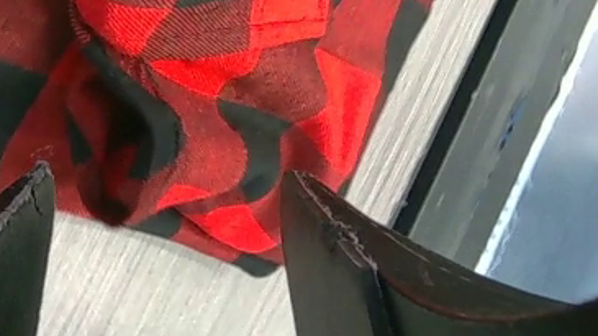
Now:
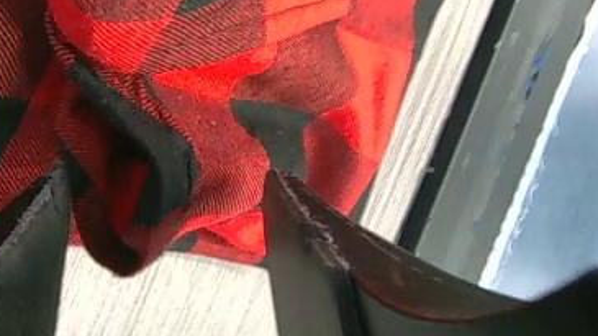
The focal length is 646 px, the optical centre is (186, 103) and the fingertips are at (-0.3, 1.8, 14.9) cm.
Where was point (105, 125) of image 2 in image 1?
[110, 99]
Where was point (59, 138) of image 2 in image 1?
[69, 113]
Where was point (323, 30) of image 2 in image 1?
[300, 46]
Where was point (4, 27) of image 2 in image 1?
[34, 9]
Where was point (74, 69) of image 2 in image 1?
[89, 47]
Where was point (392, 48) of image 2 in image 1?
[364, 73]
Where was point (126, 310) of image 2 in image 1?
[111, 290]
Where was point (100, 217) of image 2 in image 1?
[97, 181]
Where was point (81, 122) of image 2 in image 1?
[88, 99]
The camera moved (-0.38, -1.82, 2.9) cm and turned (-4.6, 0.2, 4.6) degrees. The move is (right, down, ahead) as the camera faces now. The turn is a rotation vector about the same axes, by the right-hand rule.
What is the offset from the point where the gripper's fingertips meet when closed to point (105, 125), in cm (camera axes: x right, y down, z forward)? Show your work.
Match in image 1: (110, 99)
Lens distortion: small
Corrected for the turn = (110, 99) rotated by (4.6, -0.2, -4.6) degrees = (105, 53)
Parallax in y = 53 - 125 = -72 px
Pixels from centre = 53 - 103 = -50 px
Depth = (focal length * move down - pixels from centre * move ahead) / parallax = (646 * (-1.82) - (-50) * 2.9) / (-72) = (-1175.72 - (-145)) / (-72) = -1030.72 / (-72) = 14.3 cm
Right of the camera = (x - centre x) * depth / focal length = (105 - 186) * 14.3 / 646 = -1.8 cm
Down from the camera = (y - centre y) * depth / focal length = (125 - 103) * 14.3 / 646 = 0.5 cm
From the fingertips = (right, down, depth) - fingertips = (-1.8, 0.5, 14.3) - (-0.3, 1.8, 14.9) = (-1.5, -1.3, -0.6) cm
If I closed now, would that point be between the fingertips? maybe
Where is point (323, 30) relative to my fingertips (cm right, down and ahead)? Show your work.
Match in image 1: (300, 46)
Lens distortion: small
Corrected for the turn = (300, 46) rotated by (4.6, -0.2, -4.6) degrees = (292, -16)
Parallax in y = -16 - 30 = -46 px
Pixels from centre = -16 - 103 = -119 px
Depth = (focal length * move down - pixels from centre * move ahead) / parallax = (646 * (-1.82) - (-119) * 2.9) / (-46) = (-1175.72 - (-345.1)) / (-46) = -830.62 / (-46) = 18.1 cm
Right of the camera = (x - centre x) * depth / focal length = (323 - 186) * 18.1 / 646 = 3.8 cm
Down from the camera = (y - centre y) * depth / focal length = (30 - 103) * 18.1 / 646 = -2.0 cm
From the fingertips = (right, down, depth) - fingertips = (3.8, -2.0, 18.1) - (-0.3, 1.8, 14.9) = (4.1, -3.8, 3.2) cm
If I closed now, would that point be between the fingertips? no
